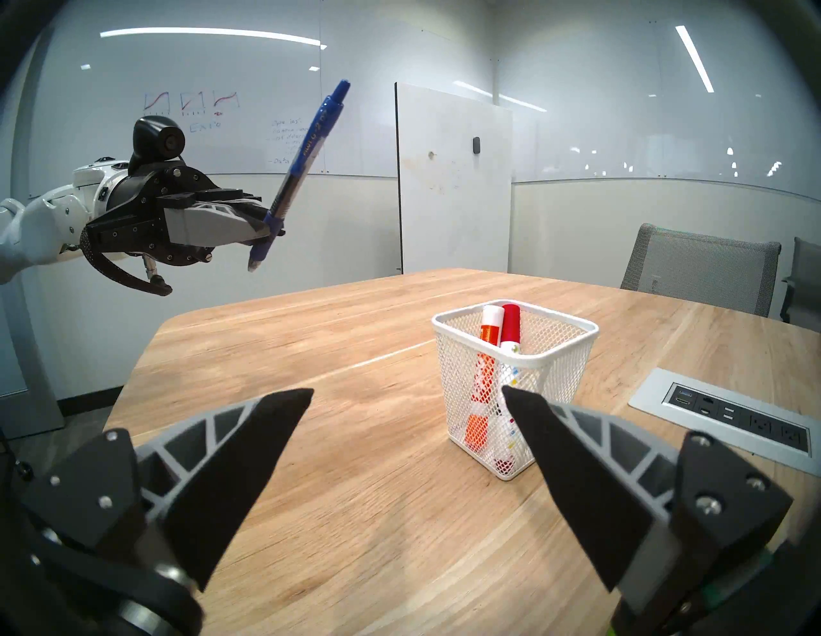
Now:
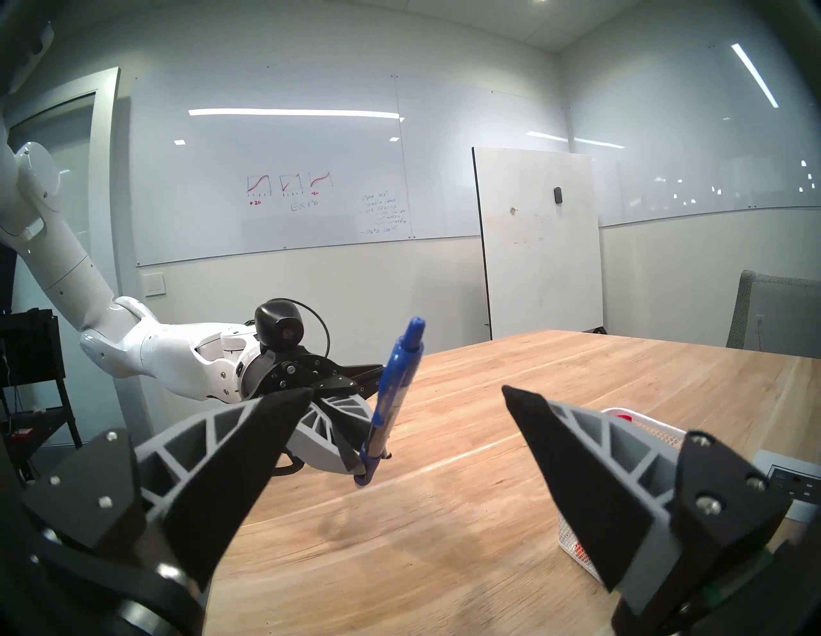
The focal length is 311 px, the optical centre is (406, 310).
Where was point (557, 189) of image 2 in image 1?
[476, 139]
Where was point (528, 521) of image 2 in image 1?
[418, 417]
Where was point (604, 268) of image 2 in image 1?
[512, 223]
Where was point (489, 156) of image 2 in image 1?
[411, 95]
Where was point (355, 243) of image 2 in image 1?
[261, 172]
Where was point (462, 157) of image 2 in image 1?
[384, 94]
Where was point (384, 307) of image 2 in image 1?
[292, 246]
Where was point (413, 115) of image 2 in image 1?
[336, 44]
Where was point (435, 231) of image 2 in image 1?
[351, 167]
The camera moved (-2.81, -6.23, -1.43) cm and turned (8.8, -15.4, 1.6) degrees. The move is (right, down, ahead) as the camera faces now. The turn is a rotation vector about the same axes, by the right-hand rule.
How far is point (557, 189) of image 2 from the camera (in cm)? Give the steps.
In image 1: (476, 139)
Lens distortion: small
Without the rotation = (476, 139) rotated by (-8.8, 15.4, -1.6) degrees = (558, 181)
Parallax in y = 181 - 189 = -8 px, too small to triangulate
Depth by eye ≈ 229.2 cm
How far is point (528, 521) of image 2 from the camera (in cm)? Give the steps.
In image 1: (418, 417)
Lens distortion: too large to triangulate
Depth by eye ≈ 28.0 cm
